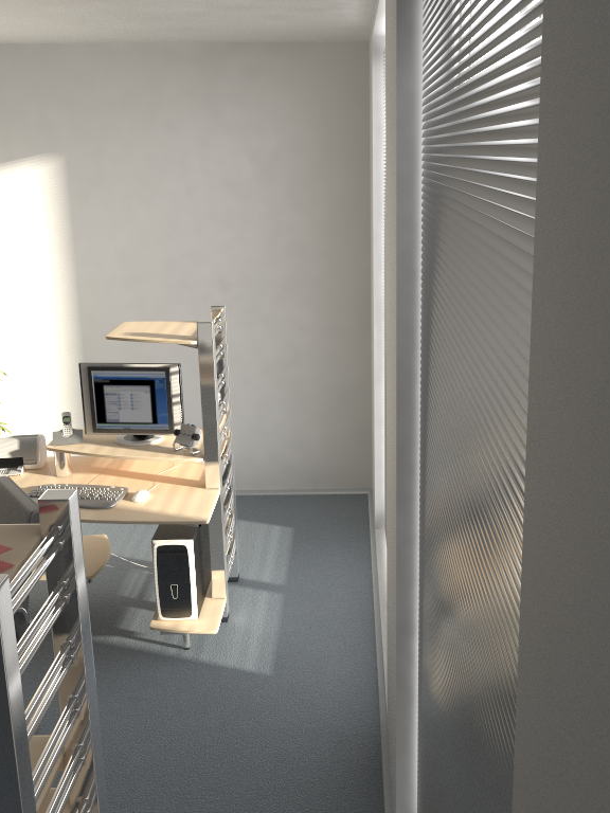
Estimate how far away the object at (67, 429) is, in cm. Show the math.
Endpoints: (66, 411), (66, 444)
Physical size ≈ 17.1 cm
Apparent size = 444 - 411 = 33 px
Focal length ≈ 940 px
Depth = focal length · physical size / apparent size = 940 · 17.1 / 33 = 487.1 cm
